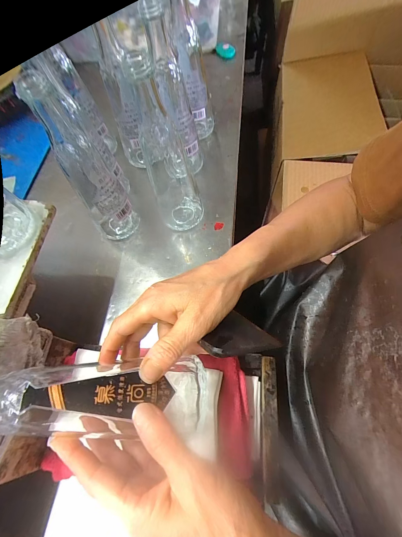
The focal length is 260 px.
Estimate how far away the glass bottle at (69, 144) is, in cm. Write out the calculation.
Endpoints: (30, 68), (130, 236)
Real size: about 24.2 cm
Size in pixels = sqrt((130 - 30)^2 + (236 - 68)^2) = 196 px
Depth = focal length * real size / size in pixels = 260 * 24.2 / 196 = 32.1 cm
